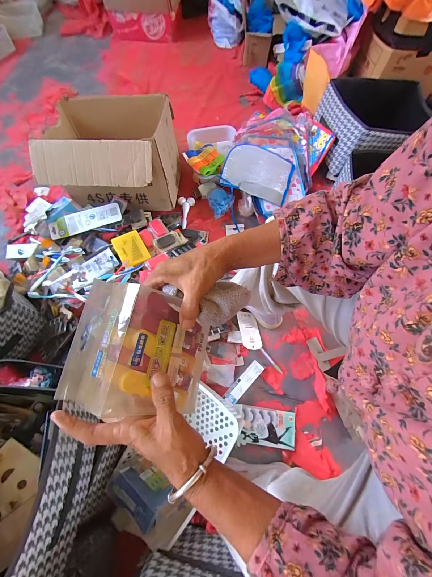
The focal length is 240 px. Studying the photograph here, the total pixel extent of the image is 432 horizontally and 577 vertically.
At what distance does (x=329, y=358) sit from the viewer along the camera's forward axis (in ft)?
2.289

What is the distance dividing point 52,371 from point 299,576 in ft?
2.125

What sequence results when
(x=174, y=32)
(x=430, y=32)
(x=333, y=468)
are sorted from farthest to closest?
(x=174, y=32) → (x=430, y=32) → (x=333, y=468)

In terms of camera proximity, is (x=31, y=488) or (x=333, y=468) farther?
(x=333, y=468)

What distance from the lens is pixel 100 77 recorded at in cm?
125.0

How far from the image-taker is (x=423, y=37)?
2.984 feet

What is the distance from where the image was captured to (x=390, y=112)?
1.053 meters

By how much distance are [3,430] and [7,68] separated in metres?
1.784

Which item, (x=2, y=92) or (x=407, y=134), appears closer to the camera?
(x=407, y=134)

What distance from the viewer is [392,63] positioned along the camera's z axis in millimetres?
985

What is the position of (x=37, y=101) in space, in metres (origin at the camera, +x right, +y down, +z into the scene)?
(-0.900, -0.942, 1.220)

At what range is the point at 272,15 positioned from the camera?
1245 millimetres

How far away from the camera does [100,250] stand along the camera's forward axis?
0.795 meters

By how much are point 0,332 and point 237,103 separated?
1.384m

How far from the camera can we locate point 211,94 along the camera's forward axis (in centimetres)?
121.8

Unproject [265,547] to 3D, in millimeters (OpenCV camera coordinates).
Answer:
(42, 221, 207)

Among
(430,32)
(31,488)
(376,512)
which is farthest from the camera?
(430,32)

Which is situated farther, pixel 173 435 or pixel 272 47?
pixel 272 47

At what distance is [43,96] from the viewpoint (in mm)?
1212

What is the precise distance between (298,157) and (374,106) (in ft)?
1.377

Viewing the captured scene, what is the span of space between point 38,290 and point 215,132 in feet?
3.057

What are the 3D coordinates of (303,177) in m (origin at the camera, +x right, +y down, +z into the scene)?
(0.351, -0.445, 0.969)

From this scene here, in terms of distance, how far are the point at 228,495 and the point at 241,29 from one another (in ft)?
6.558
